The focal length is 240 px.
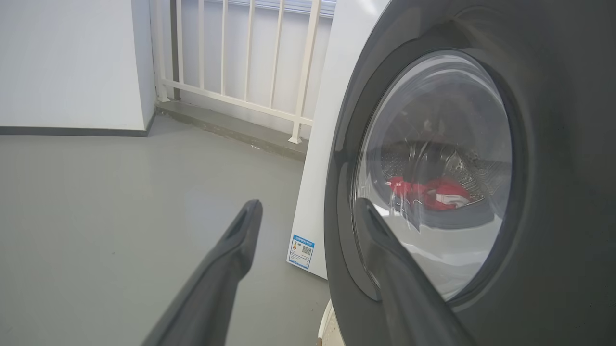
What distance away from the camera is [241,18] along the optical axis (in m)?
1.193

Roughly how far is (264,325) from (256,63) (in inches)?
46.95

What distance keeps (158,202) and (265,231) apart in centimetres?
42.1

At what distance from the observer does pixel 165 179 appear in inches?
39.38

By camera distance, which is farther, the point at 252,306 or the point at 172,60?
the point at 172,60

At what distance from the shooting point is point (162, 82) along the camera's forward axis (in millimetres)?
1473

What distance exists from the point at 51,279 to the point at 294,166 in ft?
3.136

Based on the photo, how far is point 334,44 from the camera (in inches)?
17.55

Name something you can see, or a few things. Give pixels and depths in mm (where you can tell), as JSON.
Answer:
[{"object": "dark skirting strip", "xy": [72, 130]}, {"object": "low grey kerb", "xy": [231, 128], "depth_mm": 1405}]

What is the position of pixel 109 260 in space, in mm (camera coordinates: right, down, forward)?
(-537, 251, 616)

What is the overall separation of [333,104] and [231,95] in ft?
3.560

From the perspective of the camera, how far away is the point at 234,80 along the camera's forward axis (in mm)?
1349

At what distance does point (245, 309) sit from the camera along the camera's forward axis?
572 mm

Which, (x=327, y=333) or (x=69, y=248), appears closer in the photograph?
(x=327, y=333)

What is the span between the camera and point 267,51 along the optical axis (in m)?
1.216

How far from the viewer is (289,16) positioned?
3.668ft

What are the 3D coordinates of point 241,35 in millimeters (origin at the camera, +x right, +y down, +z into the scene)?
(-347, -705, 1228)

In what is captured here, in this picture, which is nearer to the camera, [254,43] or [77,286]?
[77,286]
